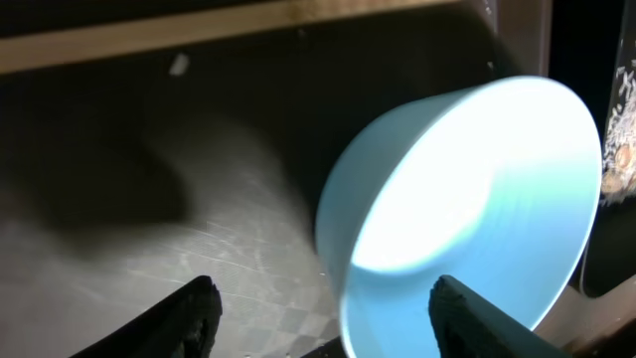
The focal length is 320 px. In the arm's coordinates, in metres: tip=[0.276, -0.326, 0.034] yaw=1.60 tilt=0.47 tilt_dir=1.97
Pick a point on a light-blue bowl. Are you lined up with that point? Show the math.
Light-blue bowl: pixel (467, 200)
Going straight down, the gripper lands at: (277, 239)
Gap right in the image ≈ 0.095 m
Gap up in the image ≈ 0.004 m
Image right, in the arm's axes = (cos(yaw), sin(yaw)) = (cos(1.60), sin(1.60)) = (-0.029, 1.000)
Image up, in the arm's axes = (-sin(yaw), cos(yaw)) = (-1.000, -0.029)
Move = gap right × image right + gap up × image up = 0.095 × (-0.029, 1.000) + 0.004 × (-1.000, -0.029) = (-0.007, 0.095) m
New position = tip + move = (0.276, -0.326) + (-0.007, 0.095) = (0.269, -0.231) m
Distance to move = √((-0.007)² + 0.095²) = 0.095 m
Lined up (within 0.02 m)? 0.095 ≥ 0.02, so no
